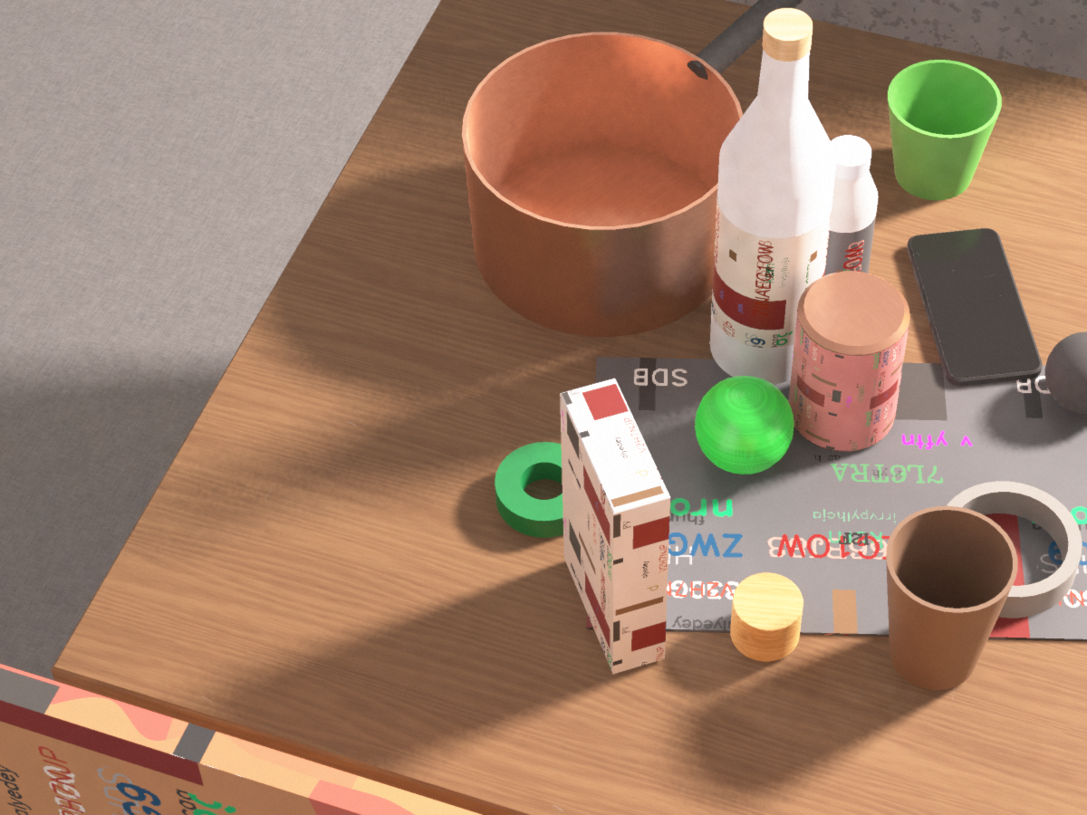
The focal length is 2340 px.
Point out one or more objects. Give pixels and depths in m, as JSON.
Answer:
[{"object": "cup", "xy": [942, 111], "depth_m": 1.770}, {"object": "phone", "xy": [974, 307], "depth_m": 1.676}]

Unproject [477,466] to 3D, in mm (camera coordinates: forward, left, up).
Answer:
(1608, 45, -41)

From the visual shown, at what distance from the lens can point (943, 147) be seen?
170.1 cm

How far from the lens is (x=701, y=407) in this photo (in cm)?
157.0

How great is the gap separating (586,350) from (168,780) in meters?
0.554

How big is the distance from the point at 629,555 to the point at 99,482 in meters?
1.222

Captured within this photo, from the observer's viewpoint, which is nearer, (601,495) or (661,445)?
(601,495)

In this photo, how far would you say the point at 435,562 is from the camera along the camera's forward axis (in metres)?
1.558

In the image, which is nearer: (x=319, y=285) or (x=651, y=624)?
(x=651, y=624)

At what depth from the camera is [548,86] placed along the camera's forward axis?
5.710ft

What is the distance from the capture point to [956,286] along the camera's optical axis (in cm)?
168.9

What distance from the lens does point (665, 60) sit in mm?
1716

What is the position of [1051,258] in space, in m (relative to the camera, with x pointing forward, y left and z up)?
(1.719, -0.373, 0.110)

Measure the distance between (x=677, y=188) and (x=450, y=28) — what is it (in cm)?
25.9

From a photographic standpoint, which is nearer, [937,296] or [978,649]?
[978,649]

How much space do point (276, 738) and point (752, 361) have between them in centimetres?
42.4

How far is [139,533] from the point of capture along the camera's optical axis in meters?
1.578

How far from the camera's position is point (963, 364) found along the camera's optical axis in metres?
1.642
